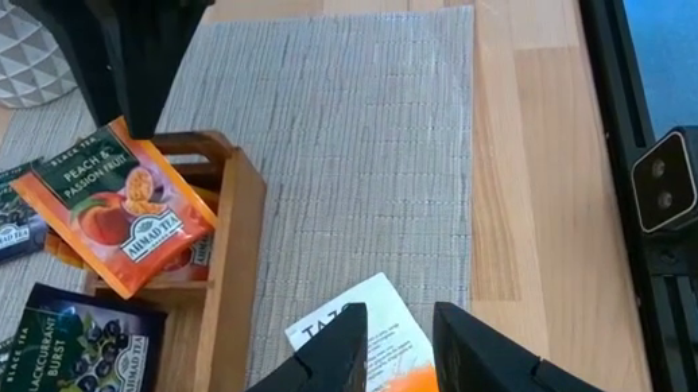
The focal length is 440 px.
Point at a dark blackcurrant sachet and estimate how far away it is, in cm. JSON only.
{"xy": [82, 364], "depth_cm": 21.4}
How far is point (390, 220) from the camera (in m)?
0.276
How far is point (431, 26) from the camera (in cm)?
32.7
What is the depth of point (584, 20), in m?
0.317
